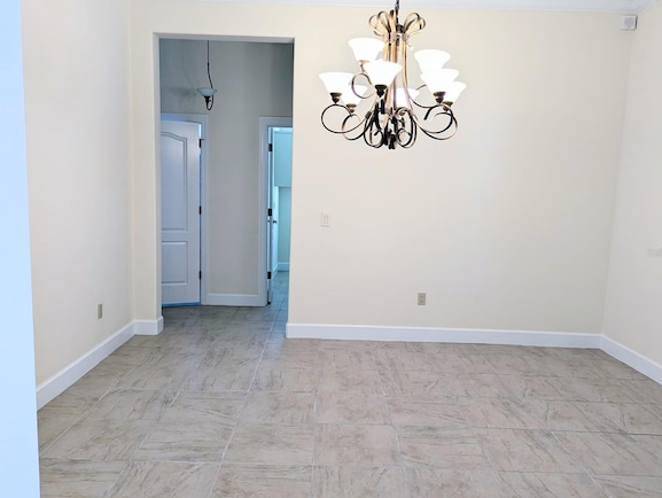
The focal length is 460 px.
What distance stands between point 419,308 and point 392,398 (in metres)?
1.29

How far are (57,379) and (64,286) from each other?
1.89ft

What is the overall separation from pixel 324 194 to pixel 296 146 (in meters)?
0.47

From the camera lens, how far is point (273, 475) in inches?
82.7

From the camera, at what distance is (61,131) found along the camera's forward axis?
280 cm

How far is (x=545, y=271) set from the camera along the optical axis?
13.3 ft

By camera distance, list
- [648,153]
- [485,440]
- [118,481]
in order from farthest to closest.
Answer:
[648,153] → [485,440] → [118,481]

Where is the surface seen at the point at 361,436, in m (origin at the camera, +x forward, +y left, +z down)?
(2.46, -0.16, 1.00)

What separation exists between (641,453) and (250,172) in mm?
4206

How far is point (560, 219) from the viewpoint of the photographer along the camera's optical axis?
399 cm

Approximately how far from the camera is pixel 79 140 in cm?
303

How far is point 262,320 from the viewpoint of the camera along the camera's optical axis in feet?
15.5

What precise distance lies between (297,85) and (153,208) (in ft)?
5.31

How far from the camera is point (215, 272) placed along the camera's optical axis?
209 inches

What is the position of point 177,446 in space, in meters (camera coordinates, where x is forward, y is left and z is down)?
(2.31, 0.78, 1.00)

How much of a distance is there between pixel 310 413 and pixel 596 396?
6.31ft

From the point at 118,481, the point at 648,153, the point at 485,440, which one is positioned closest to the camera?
the point at 118,481

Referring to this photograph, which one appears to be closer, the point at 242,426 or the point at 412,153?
the point at 242,426

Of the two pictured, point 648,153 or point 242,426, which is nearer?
point 242,426

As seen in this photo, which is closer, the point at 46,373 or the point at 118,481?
the point at 118,481

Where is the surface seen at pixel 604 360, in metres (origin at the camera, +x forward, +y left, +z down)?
(3.79, -2.22, 0.91)

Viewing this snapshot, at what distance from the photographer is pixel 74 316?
3.04 meters

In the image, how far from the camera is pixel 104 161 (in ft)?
11.2
